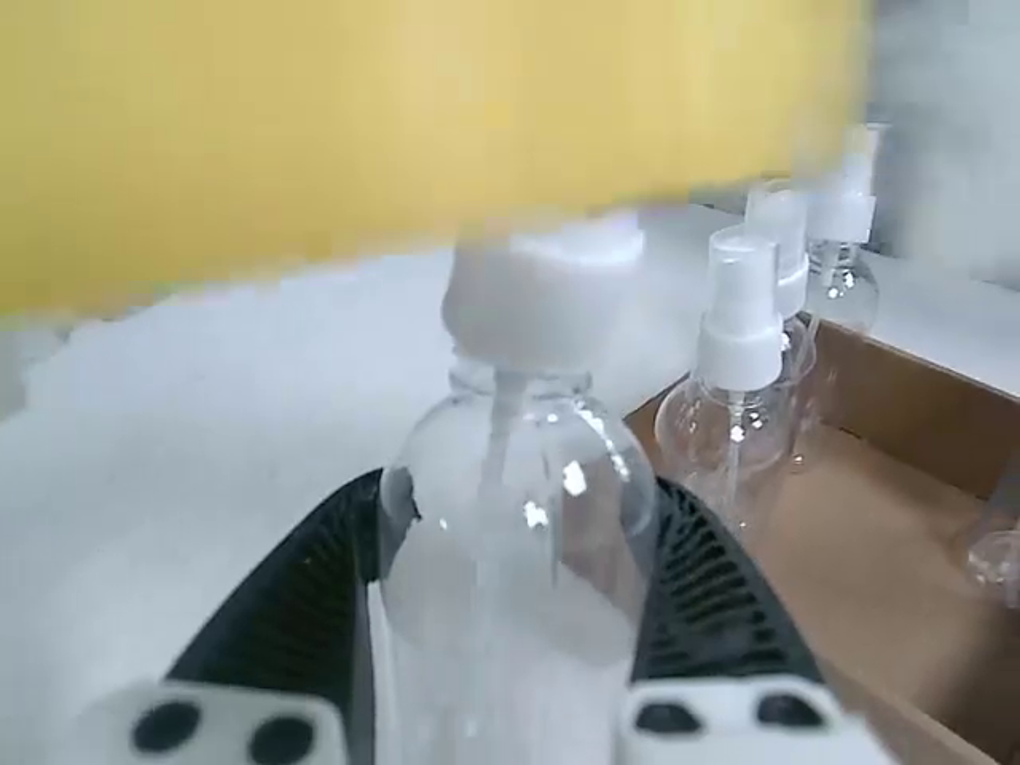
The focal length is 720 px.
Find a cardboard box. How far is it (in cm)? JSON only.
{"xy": [863, 550], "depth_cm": 30.7}
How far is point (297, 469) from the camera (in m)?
0.356
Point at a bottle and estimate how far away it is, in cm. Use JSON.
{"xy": [518, 518], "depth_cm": 10.4}
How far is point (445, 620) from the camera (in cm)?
11.2
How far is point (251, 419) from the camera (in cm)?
39.1
